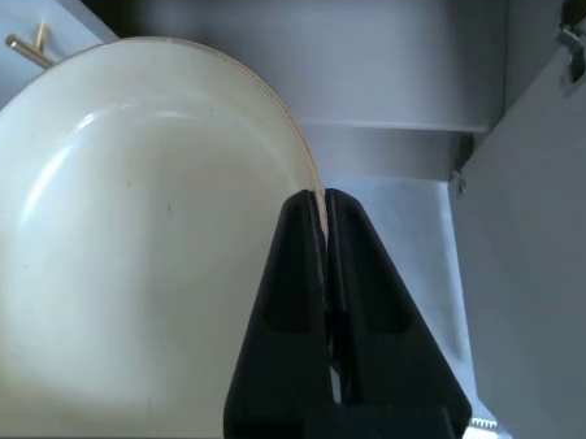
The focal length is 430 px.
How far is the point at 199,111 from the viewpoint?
0.176 m

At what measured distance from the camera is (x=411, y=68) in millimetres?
505

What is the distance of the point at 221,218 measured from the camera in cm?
17.8

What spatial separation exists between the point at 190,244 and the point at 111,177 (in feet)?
0.161

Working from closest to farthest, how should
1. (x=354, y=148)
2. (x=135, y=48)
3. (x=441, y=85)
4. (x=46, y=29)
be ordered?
(x=135, y=48), (x=46, y=29), (x=441, y=85), (x=354, y=148)

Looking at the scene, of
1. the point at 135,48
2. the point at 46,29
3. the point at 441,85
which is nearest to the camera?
the point at 135,48

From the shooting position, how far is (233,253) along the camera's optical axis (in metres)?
0.175

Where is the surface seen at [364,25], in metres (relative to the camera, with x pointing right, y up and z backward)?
(0.088, 0.238, -0.517)

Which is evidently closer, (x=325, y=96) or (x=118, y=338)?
(x=118, y=338)

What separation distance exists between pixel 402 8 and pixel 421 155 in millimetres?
294

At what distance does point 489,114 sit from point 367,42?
169 mm

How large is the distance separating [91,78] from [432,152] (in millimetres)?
663

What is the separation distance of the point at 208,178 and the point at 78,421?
11.0 centimetres

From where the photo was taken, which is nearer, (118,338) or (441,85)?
(118,338)

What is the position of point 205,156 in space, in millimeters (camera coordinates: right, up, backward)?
(-37, 27, -179)

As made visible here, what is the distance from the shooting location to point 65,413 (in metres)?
0.168

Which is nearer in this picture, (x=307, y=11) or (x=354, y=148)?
(x=307, y=11)

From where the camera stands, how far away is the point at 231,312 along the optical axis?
17.3 centimetres

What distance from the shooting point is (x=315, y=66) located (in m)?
0.524

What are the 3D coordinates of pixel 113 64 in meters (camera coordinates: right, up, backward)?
(-0.073, 0.063, -0.171)

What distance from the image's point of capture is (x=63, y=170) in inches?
7.52

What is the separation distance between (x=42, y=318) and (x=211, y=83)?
0.401 feet

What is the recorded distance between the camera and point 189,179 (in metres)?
0.182
